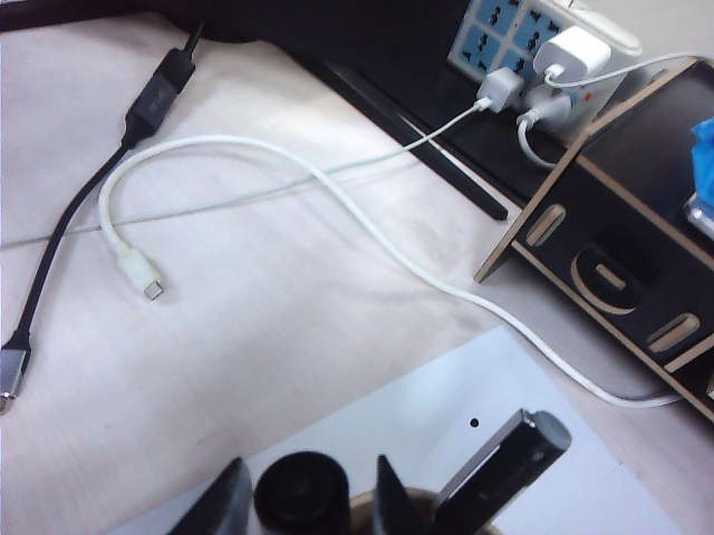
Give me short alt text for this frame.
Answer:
Tabletop with cables and a desk organizer
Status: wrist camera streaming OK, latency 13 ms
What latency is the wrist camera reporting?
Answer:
The wrist camera is reporting a latency of 13 ms.
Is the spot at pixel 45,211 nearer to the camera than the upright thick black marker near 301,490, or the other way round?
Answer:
The upright thick black marker near 301,490 is the nearer one.
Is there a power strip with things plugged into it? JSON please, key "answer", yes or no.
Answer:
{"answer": "yes"}
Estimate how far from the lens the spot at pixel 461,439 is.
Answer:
Its depth is about 0.257 m.
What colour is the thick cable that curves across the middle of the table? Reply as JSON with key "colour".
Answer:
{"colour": "white"}
